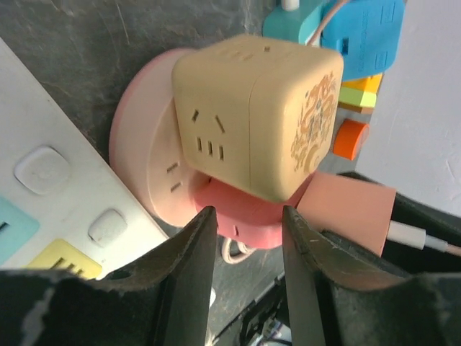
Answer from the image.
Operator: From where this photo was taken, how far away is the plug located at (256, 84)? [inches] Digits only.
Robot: 4.3
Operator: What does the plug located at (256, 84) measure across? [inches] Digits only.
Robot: 2.9
